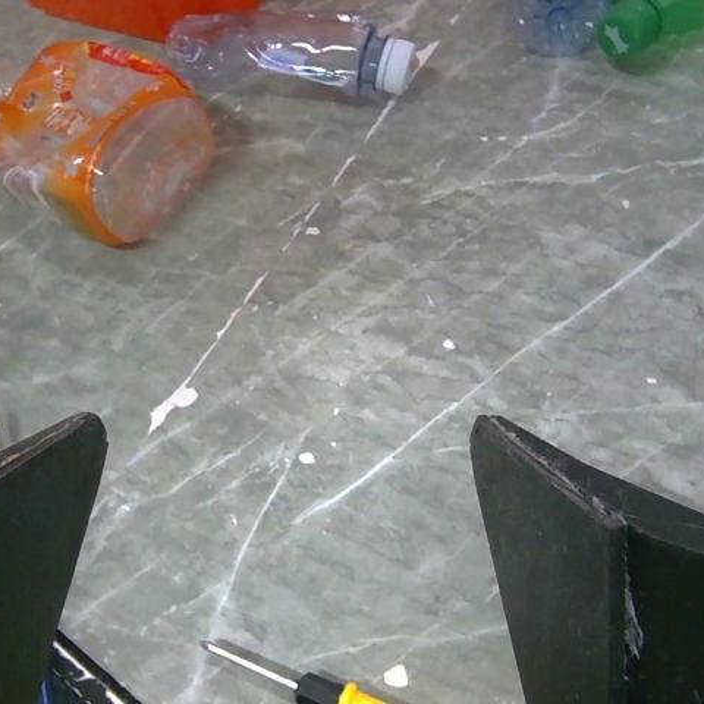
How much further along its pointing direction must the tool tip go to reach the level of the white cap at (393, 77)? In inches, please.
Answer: 12.0 in
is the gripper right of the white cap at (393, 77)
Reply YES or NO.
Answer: NO
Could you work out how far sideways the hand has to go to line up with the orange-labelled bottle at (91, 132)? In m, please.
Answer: left by 0.123 m
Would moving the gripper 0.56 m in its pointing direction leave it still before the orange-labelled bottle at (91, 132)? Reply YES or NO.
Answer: NO
